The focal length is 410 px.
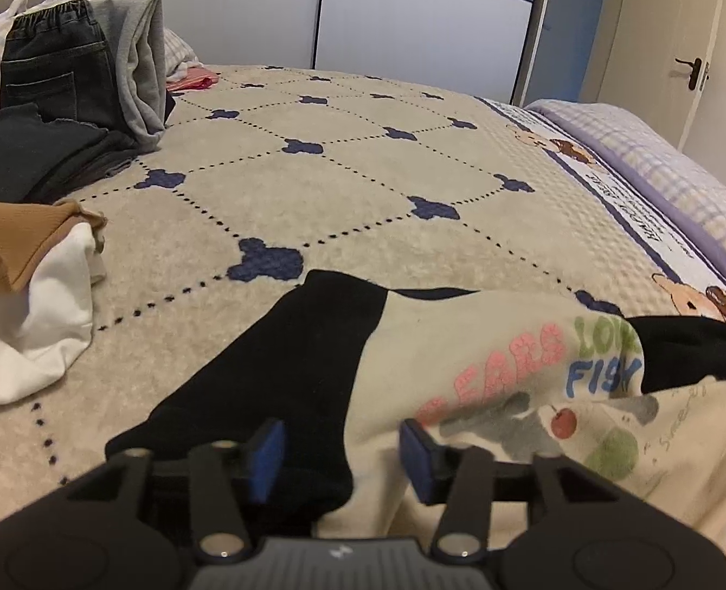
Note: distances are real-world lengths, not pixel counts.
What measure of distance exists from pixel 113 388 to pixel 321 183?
32.1 centimetres

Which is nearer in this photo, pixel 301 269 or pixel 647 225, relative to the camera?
pixel 301 269

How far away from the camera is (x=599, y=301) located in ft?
1.154

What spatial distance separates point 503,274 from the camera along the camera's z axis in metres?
0.355

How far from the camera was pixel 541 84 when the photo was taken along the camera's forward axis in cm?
289.8

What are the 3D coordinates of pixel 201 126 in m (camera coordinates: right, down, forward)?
(-0.257, -0.281, 0.585)

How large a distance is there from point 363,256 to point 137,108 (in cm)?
38.1

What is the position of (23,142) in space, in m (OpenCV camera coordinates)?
(-0.377, -0.186, 0.314)

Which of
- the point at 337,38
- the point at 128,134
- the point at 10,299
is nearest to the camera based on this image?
the point at 10,299

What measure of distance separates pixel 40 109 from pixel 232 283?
42.7 cm

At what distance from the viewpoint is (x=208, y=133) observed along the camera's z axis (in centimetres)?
55.6

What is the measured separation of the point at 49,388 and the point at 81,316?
51 millimetres

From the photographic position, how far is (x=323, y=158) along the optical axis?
1.674 ft

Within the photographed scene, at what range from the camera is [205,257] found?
0.307 meters

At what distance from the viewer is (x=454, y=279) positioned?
0.333 meters

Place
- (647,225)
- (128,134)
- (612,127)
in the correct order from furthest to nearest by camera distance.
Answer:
(612,127) > (647,225) > (128,134)

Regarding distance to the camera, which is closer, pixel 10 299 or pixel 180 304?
pixel 10 299

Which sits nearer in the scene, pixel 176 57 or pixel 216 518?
pixel 216 518

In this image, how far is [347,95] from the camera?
0.846 metres

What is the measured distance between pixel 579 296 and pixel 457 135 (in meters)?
0.472

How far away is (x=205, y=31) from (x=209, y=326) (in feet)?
5.401

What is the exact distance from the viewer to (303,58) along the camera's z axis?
1.449 meters

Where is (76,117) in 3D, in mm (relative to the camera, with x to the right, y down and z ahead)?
(-380, -252, 410)
